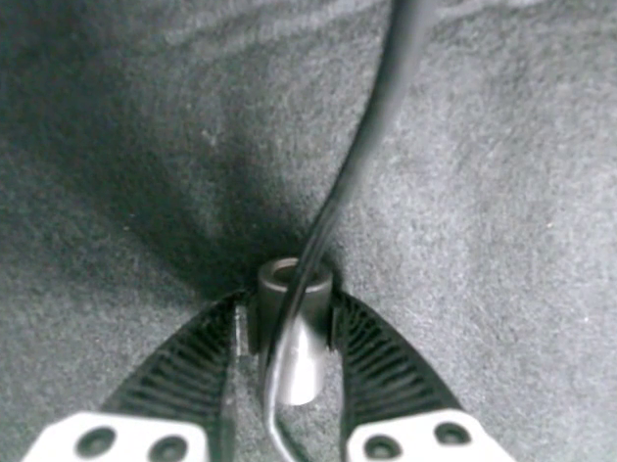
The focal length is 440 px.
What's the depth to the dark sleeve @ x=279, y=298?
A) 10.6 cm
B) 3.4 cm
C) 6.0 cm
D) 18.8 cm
A
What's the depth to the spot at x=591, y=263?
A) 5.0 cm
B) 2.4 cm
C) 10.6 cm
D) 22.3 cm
C
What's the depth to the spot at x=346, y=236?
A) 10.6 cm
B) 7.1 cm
A
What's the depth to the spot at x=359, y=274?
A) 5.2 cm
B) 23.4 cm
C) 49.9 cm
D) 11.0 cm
D
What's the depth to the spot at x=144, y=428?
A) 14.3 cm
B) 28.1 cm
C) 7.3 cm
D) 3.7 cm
C
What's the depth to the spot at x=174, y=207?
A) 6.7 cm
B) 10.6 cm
B
